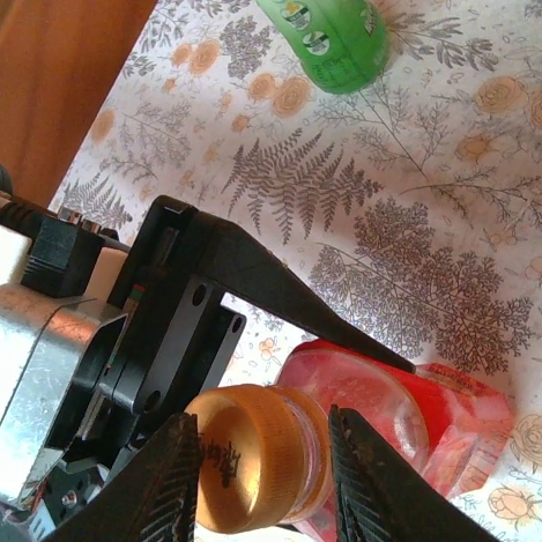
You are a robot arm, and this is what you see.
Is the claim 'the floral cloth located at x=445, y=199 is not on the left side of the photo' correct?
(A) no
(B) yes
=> B
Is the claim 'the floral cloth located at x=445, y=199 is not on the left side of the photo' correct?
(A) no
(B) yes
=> B
